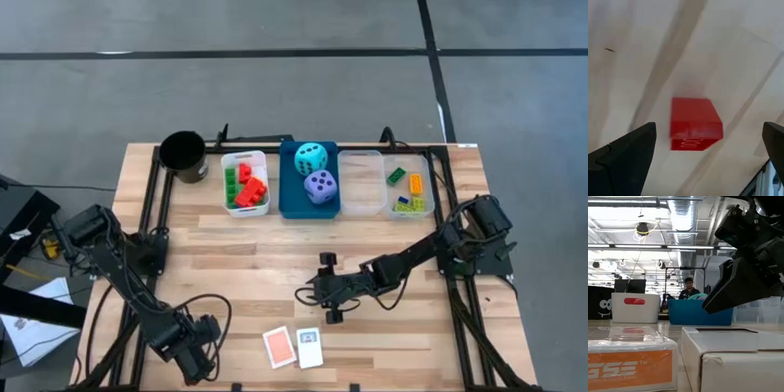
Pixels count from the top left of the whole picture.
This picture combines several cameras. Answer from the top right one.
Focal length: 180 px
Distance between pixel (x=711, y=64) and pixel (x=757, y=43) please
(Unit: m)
Approx. 0.037 m

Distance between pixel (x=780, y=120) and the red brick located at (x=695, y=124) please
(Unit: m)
Approx. 0.099 m

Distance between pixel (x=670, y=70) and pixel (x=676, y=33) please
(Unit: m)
Approx. 0.027 m

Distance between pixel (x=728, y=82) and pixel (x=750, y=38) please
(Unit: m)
Approx. 0.036 m

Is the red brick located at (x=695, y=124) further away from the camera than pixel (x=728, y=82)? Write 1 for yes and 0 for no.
0

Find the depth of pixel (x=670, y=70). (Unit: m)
Approx. 0.135 m

